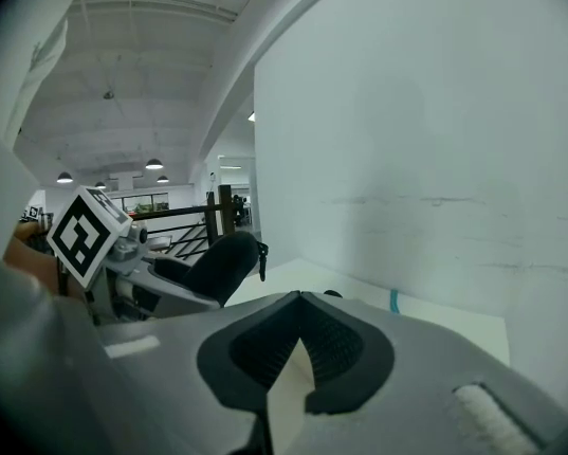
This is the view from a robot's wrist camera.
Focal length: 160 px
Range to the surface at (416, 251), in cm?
approx. 35.0 centimetres
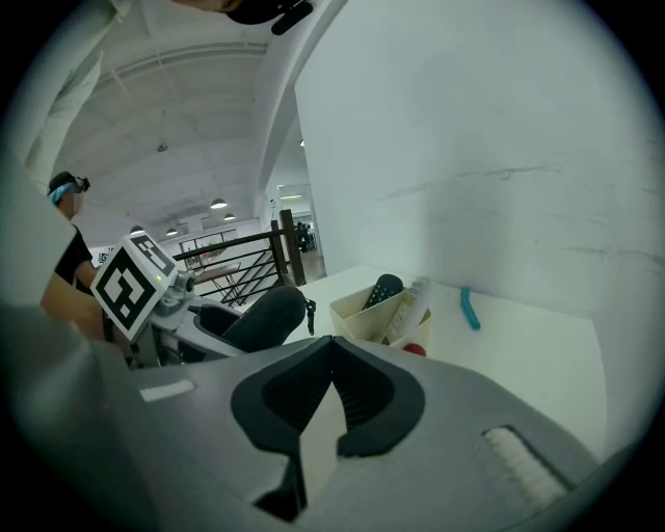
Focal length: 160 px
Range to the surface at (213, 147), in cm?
approx. 282.8 centimetres
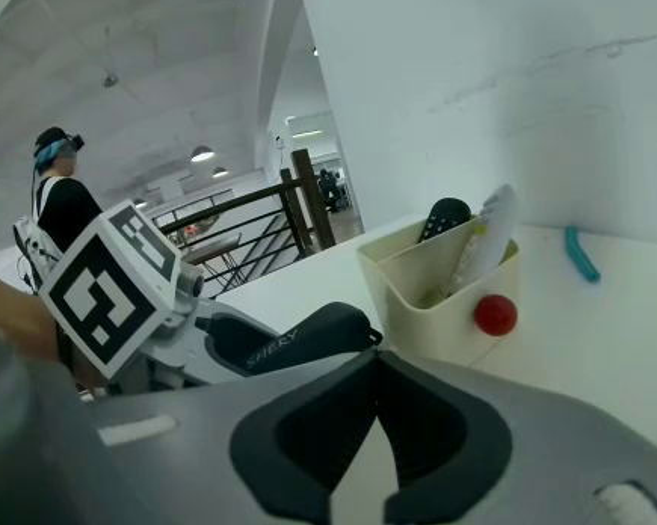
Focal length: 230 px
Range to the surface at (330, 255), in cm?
approx. 56.3 centimetres
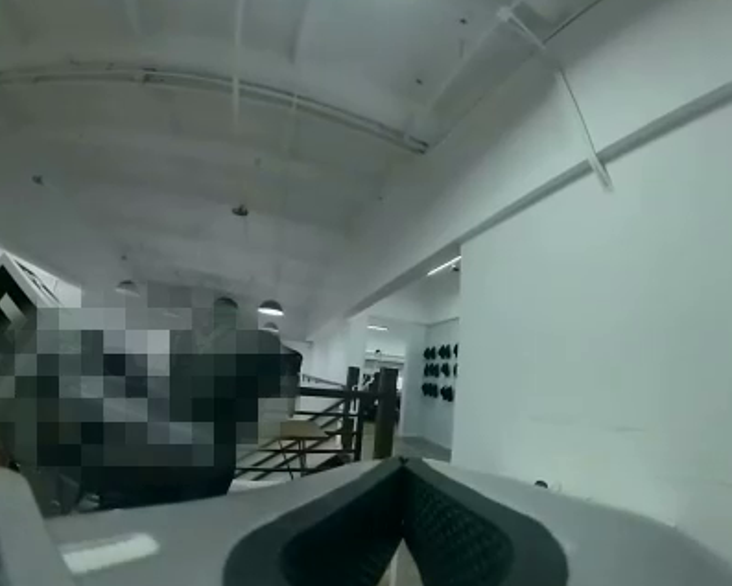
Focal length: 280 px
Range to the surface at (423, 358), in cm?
approx. 524.0 centimetres
